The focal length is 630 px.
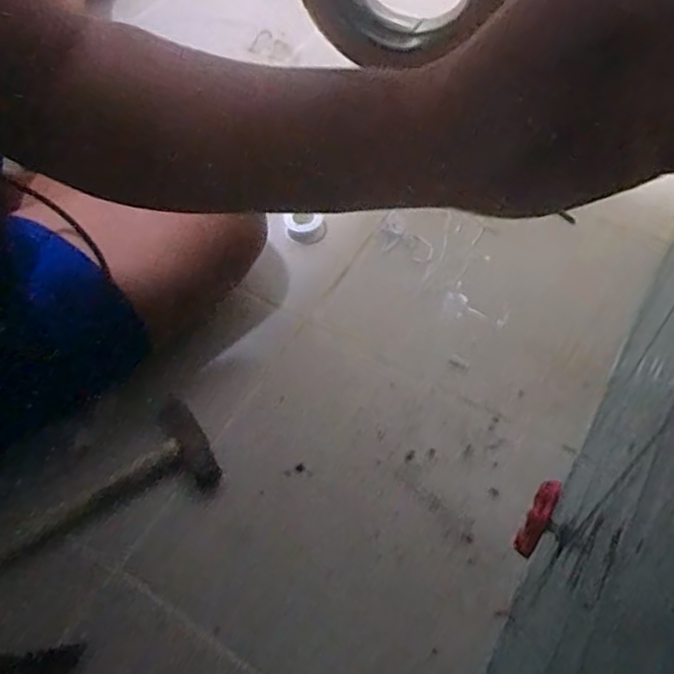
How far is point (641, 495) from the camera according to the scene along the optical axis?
56.9 cm

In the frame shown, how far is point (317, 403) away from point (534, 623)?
26.8cm

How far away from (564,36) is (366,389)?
1.527 ft

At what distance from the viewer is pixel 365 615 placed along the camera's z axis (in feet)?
1.77

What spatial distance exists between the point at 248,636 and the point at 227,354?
27.2 cm

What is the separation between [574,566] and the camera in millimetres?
553

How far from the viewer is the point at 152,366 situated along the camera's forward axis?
0.64m

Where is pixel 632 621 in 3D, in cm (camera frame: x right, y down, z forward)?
(23.5, 22.6, 52.2)

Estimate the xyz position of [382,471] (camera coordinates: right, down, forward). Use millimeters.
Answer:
(42, 127, 603)

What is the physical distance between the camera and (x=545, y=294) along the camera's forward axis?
2.453 feet

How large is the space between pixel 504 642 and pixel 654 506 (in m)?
0.18

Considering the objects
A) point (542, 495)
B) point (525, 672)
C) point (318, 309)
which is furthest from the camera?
point (318, 309)

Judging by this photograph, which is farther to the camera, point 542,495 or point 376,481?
point 376,481

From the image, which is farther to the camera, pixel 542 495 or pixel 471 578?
pixel 471 578

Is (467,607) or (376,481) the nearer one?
(467,607)

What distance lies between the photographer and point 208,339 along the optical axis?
0.68m

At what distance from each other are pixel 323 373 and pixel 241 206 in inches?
14.00

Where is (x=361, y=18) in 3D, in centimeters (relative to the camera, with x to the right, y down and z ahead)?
(1.2, -15.7, 30.3)

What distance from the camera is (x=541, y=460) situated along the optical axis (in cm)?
60.1

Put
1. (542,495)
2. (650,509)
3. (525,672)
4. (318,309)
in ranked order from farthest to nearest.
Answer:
(318,309)
(650,509)
(525,672)
(542,495)

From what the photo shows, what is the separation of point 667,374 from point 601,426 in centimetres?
7.5

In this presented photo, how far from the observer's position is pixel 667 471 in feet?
1.87

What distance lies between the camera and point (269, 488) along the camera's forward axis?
594 millimetres
